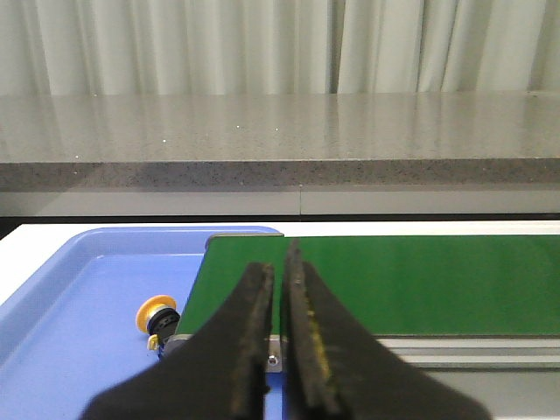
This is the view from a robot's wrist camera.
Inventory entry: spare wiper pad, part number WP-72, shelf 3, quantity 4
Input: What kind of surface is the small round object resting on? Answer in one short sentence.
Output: It is resting on a flat, smooth blue surface.
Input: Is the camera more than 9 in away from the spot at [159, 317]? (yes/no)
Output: Yes
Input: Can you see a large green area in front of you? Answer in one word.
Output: Yes
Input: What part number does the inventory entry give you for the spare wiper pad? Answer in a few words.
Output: Part number WP-72
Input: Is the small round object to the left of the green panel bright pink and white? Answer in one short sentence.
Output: No, the small round object is orange and black.
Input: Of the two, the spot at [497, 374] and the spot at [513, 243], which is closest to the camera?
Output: The spot at [497, 374]
